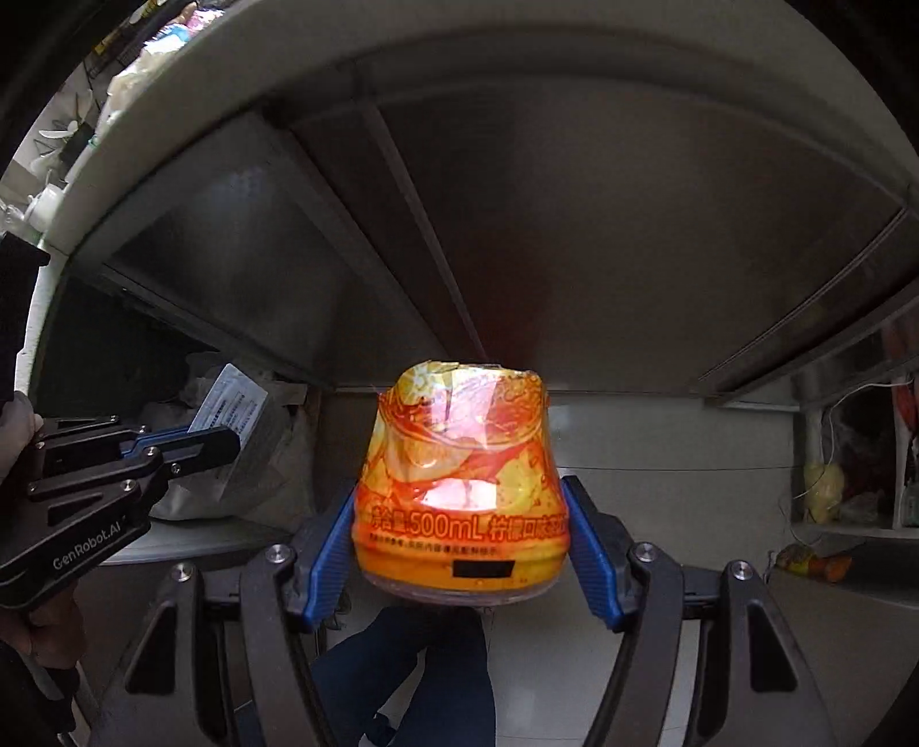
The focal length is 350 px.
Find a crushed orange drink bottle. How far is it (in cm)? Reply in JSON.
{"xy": [460, 512], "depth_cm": 8.1}
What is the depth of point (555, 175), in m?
0.153
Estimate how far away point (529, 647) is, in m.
0.621
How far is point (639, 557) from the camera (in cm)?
6.7
